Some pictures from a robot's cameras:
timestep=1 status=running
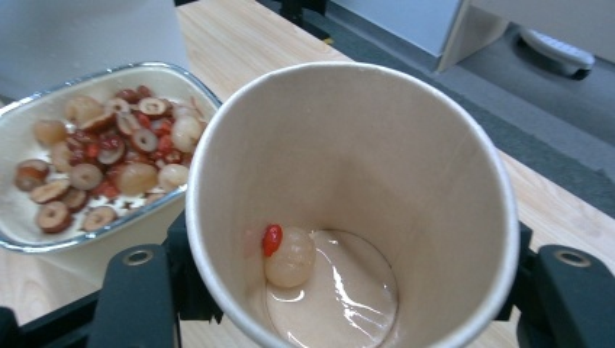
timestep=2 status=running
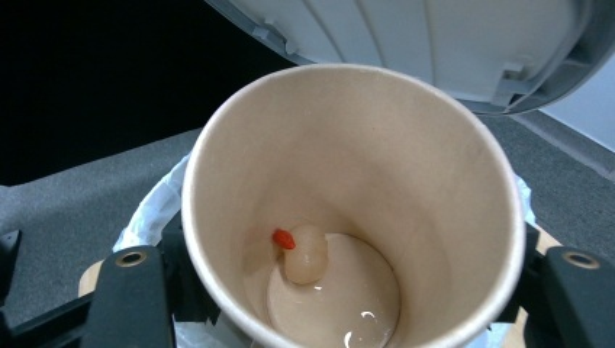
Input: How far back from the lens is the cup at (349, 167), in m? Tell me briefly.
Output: 0.138 m.
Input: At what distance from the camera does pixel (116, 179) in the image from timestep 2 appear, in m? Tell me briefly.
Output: 1.417 m or so.
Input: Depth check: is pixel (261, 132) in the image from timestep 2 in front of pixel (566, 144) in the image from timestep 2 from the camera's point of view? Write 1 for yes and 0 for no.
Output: 1
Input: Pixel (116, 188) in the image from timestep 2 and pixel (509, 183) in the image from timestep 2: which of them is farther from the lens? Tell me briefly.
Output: pixel (116, 188) in the image from timestep 2
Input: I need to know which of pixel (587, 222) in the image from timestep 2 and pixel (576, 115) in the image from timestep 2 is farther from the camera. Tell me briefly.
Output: Pixel (576, 115) in the image from timestep 2 is further.
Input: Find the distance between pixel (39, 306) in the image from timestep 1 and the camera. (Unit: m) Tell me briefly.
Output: Maybe 0.253 m.
